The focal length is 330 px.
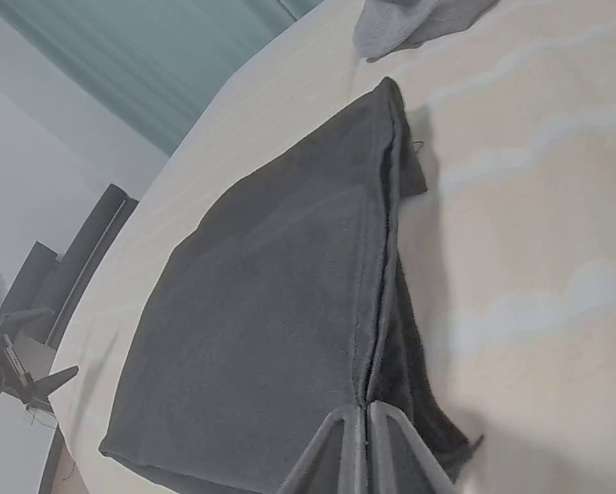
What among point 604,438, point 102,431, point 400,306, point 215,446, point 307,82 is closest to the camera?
point 604,438

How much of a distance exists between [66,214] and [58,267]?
1.700 ft

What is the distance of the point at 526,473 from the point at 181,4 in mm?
2068

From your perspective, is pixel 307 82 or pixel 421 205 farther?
pixel 307 82

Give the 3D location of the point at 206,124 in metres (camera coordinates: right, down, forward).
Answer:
(-0.314, -0.365, 0.959)

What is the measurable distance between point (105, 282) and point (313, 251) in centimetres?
74.4

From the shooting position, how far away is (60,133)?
2017 mm

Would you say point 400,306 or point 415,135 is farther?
point 415,135

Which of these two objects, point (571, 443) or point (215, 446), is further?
point (215, 446)

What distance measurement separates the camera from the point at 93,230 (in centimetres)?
215.7

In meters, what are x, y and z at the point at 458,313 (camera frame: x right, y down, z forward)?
(0.055, 0.025, 0.114)

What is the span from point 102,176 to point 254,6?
5.301ft

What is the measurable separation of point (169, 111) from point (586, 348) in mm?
2515

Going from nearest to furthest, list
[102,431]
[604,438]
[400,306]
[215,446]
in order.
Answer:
[604,438] < [400,306] < [215,446] < [102,431]

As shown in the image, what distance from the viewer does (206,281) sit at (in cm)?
25.2

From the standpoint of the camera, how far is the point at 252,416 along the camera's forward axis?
14.6 cm

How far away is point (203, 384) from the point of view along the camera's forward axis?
18.5 cm

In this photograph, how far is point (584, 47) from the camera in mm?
124

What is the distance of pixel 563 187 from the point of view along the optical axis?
0.338ft

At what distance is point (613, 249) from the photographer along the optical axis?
8.0 cm

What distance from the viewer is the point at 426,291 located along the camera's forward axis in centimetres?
13.0

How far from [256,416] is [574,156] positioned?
0.179 meters

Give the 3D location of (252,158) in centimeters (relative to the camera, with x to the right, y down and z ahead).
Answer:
(-6.8, -10.6, 39.5)
